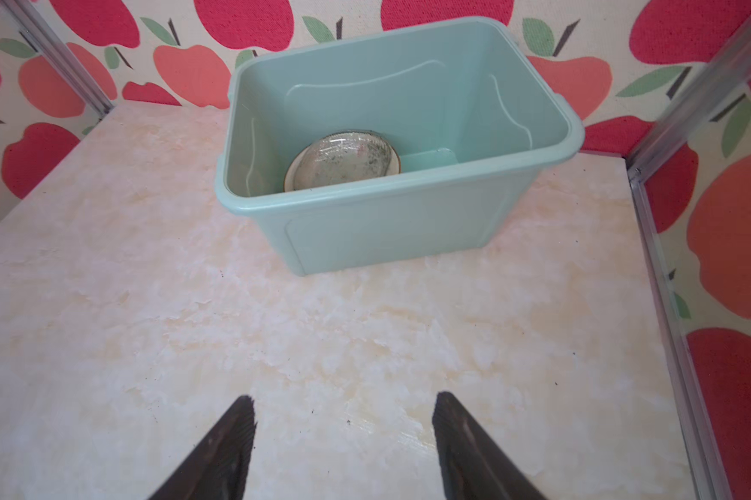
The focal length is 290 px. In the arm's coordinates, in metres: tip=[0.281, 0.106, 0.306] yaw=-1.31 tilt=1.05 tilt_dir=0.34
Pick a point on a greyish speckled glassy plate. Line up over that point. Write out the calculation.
Greyish speckled glassy plate: pixel (342, 162)
Where the gripper would land: (371, 434)
Gap right in the image ≈ -0.024 m
Gap up in the image ≈ 0.352 m
Image right, in the arm's axes = (cos(yaw), sin(yaw)) = (cos(-1.31), sin(-1.31)) = (0.258, -0.966)
Image up, in the arm's axes = (-sin(yaw), cos(yaw)) = (0.966, 0.258)
Move = gap right × image right + gap up × image up = -0.024 × (0.258, -0.966) + 0.352 × (0.966, 0.258) = (0.334, 0.114) m
Goal = tip + move = (0.281, 0.106) + (0.334, 0.114) = (0.615, 0.220) m
Length of the move = √(0.334² + 0.114²) = 0.353 m
Lined up before the move (within 0.02 m)? 0.353 ≥ 0.02, so no
